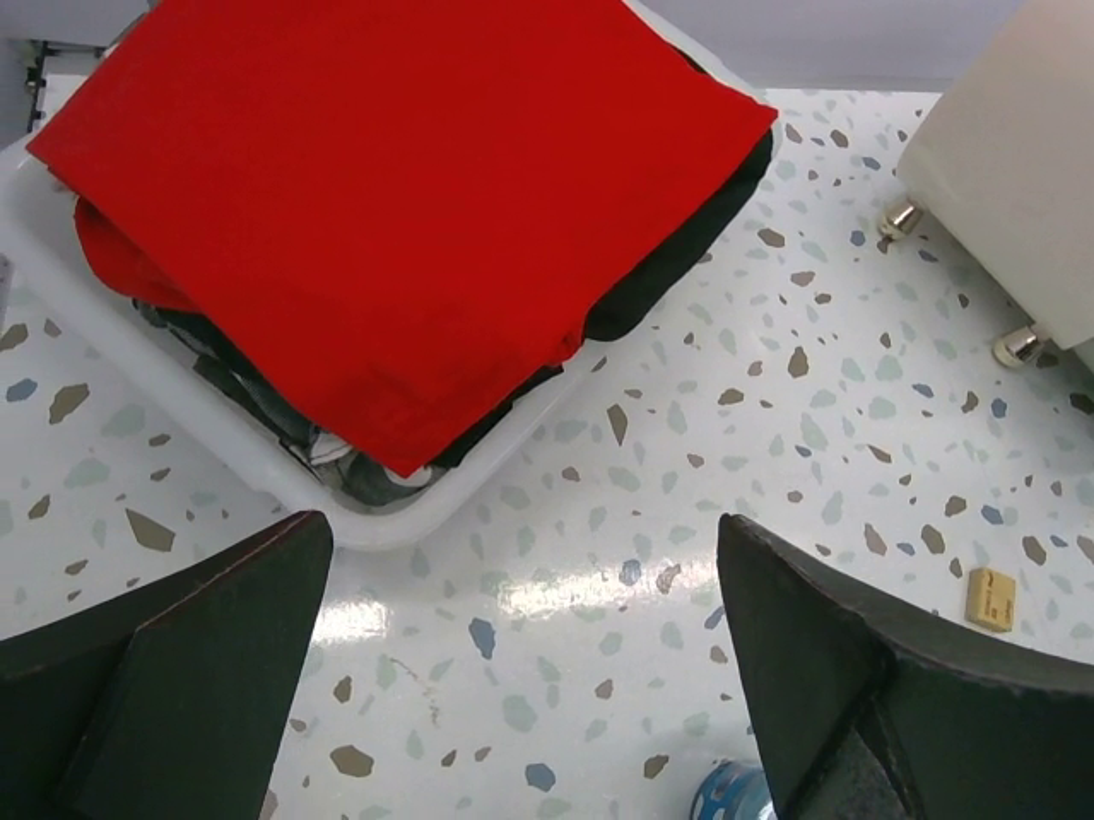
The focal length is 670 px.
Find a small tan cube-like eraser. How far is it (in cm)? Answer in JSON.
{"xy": [988, 607], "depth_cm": 38.8}
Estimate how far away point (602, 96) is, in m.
0.328
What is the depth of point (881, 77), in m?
0.579
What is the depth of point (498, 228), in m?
0.262
